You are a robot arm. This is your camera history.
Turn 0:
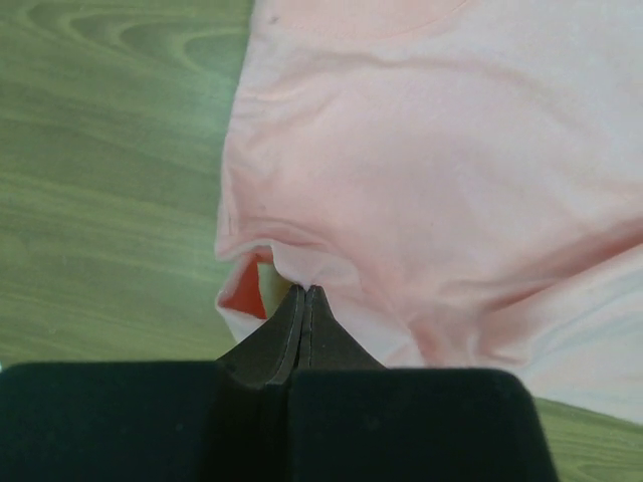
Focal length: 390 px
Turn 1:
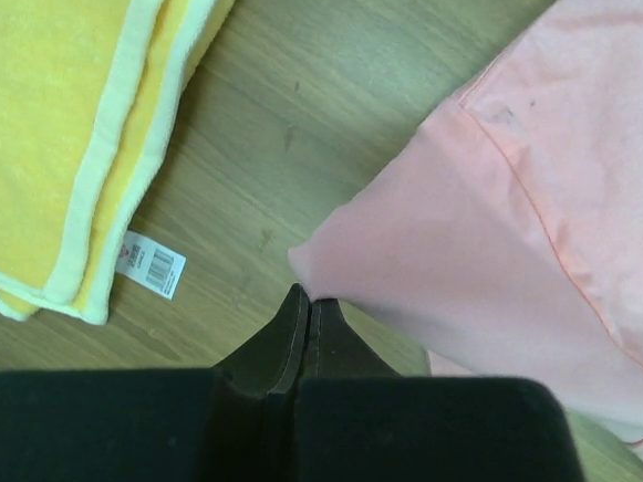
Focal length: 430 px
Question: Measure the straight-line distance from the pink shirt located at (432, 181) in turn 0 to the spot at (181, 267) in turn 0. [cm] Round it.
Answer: 16

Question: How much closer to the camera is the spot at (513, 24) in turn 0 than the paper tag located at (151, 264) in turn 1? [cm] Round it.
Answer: 6

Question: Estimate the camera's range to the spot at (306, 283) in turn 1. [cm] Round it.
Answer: 14

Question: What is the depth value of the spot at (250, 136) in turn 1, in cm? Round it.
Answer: 23

